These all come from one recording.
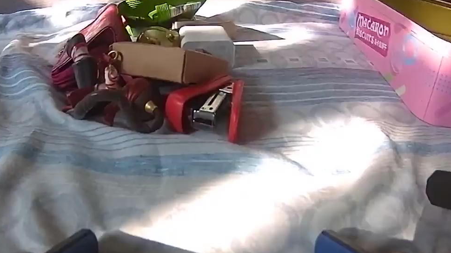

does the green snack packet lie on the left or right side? Left
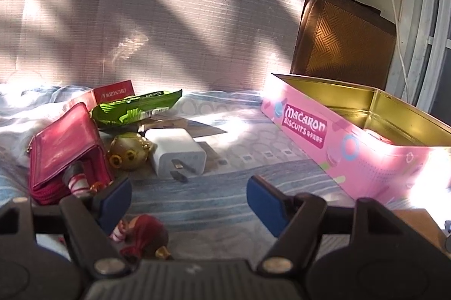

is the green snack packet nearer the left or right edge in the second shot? Left
